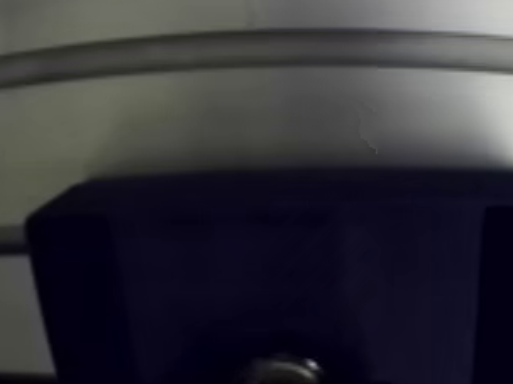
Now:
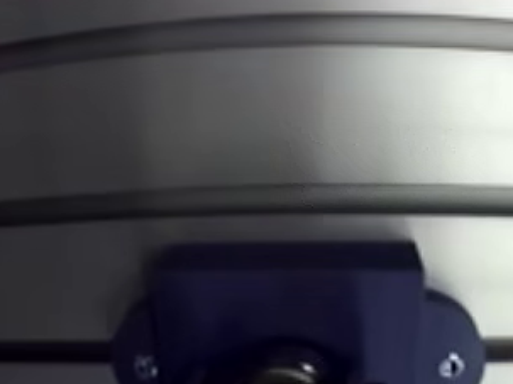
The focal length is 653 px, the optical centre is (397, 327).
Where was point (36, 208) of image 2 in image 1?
out of view
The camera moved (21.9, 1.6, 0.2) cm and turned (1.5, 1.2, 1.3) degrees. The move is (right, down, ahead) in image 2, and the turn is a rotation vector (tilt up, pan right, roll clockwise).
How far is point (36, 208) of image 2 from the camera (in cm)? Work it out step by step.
Same point in image 1: out of view, so can't triangulate
Depth ~ 18.5 cm
